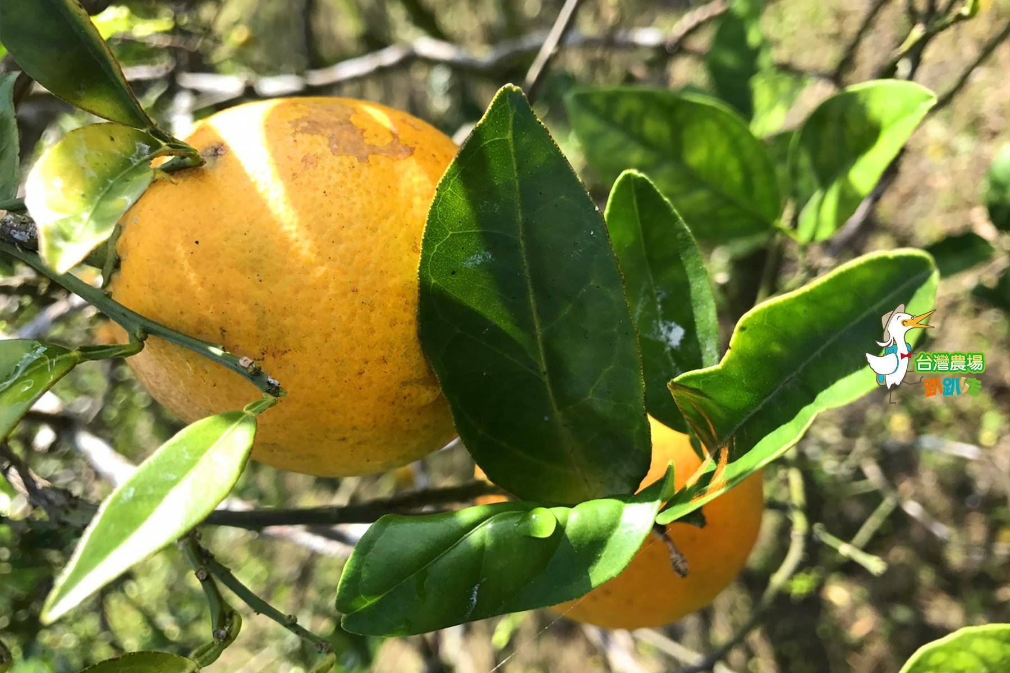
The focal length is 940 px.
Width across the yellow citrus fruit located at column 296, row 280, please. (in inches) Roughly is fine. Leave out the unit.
3
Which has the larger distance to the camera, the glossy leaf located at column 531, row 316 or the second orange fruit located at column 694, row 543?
second orange fruit
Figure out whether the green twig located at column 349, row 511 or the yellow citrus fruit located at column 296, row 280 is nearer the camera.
yellow citrus fruit
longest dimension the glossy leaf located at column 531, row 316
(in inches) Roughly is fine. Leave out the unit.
3
